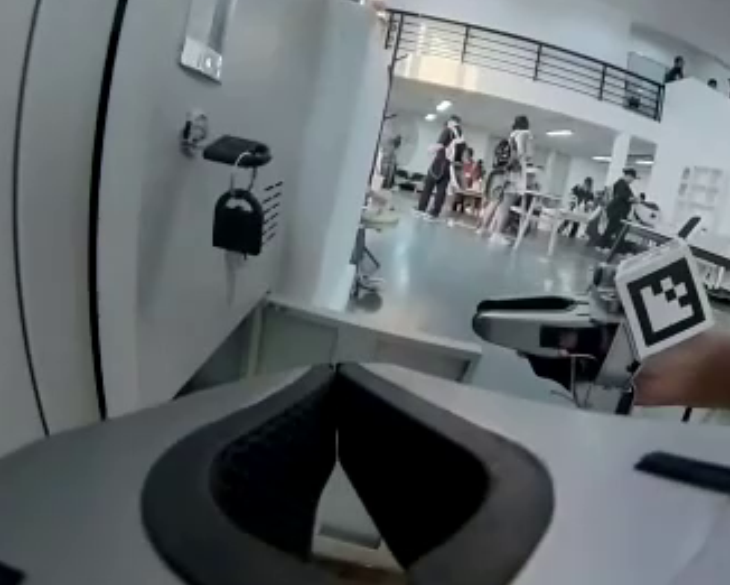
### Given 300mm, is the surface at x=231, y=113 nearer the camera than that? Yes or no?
yes

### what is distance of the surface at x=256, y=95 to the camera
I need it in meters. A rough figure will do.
around 0.18m

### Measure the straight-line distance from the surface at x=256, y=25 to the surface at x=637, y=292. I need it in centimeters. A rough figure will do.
around 31cm

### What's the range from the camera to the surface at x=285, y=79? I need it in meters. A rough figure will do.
around 0.23m

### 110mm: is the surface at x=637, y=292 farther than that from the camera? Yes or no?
yes

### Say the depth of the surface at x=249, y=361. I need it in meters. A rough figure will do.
around 0.42m

